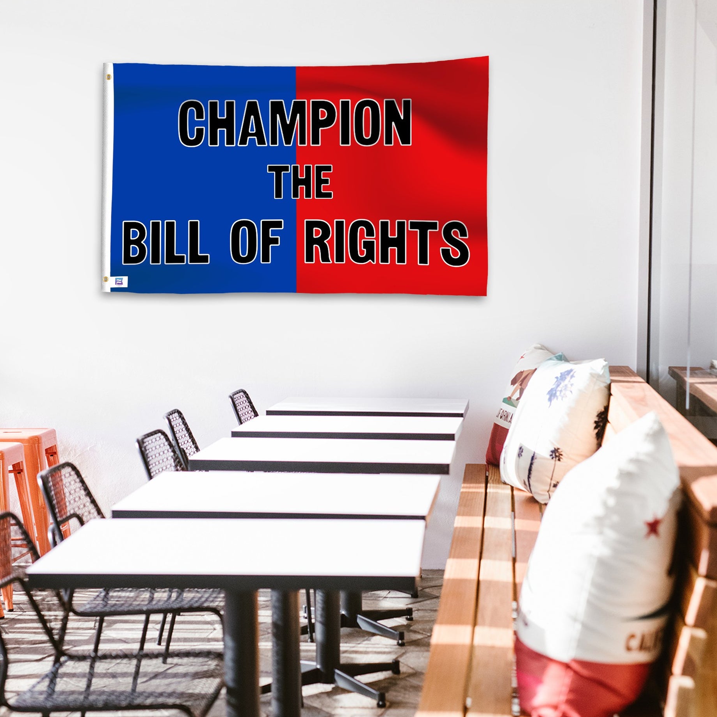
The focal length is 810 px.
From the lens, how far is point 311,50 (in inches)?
168

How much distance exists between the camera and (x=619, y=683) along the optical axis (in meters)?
1.54

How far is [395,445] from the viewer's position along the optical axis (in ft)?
10.1

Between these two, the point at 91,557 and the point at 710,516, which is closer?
the point at 710,516

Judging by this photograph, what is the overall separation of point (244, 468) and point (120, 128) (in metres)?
2.45

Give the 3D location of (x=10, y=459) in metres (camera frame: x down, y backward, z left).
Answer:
(0.48, -3.89, 1.66)

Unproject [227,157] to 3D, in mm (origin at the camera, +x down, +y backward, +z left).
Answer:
(-1065, -4314, 695)

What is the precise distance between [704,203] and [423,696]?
6.43 feet

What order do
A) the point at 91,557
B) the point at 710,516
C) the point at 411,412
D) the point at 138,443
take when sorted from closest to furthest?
the point at 710,516, the point at 91,557, the point at 138,443, the point at 411,412

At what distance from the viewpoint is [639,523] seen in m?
1.47

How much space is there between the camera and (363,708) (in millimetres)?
2791

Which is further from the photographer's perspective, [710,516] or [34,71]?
[34,71]

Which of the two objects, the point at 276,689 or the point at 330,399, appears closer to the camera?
the point at 276,689

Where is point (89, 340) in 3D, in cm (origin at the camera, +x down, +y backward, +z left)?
(-10, -452, 149)

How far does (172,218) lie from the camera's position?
4354 millimetres

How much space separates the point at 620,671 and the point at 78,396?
368 cm

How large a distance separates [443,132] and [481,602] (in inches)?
106

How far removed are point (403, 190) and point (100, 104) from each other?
5.62ft

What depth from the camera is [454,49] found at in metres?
4.19

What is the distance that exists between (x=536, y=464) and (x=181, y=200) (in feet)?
7.84

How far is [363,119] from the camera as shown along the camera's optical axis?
4.24 m

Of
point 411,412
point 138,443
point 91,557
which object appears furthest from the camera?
point 411,412

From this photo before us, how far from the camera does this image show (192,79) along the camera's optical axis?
4.32 metres
